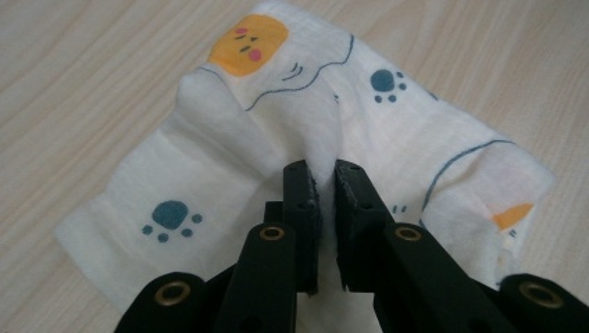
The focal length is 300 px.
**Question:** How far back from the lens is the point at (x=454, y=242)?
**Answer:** Roughly 82 millimetres.

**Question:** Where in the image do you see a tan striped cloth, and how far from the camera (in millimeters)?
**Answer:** Tan striped cloth not found.

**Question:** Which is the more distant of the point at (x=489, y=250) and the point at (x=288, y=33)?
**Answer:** The point at (x=288, y=33).

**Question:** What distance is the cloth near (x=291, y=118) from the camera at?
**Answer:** Roughly 98 millimetres.

